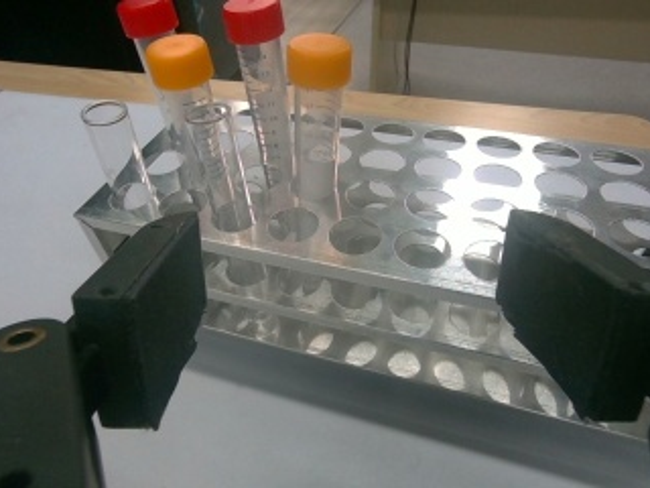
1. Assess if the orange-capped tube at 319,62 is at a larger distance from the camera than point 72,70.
No
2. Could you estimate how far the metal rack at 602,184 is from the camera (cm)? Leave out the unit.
17.3
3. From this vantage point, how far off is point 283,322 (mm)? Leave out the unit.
193
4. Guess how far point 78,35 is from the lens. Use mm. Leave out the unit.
1275
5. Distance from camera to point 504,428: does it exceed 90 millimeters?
Yes
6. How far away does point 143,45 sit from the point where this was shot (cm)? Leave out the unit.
17.3
